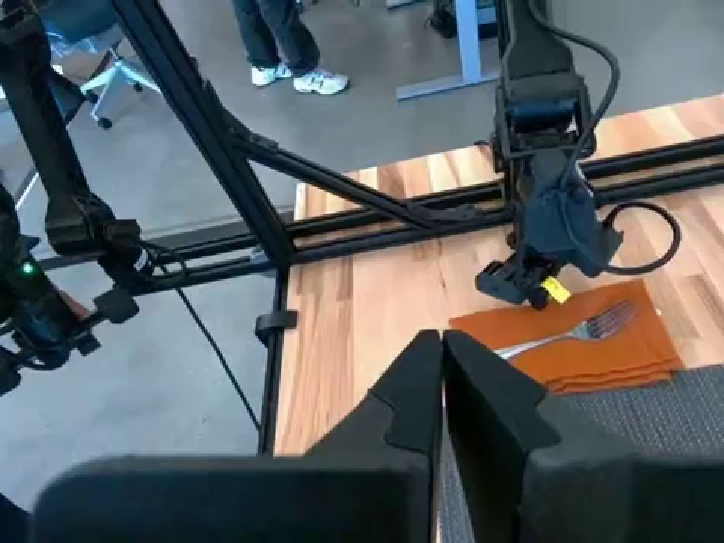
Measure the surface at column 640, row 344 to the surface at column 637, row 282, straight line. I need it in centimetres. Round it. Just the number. 9
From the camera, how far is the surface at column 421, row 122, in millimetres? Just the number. 2150
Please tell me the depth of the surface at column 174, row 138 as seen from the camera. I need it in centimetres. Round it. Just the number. 268
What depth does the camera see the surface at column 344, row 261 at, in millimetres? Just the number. 727
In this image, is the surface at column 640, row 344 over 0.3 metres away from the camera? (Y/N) Y
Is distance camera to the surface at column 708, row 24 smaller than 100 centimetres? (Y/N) N
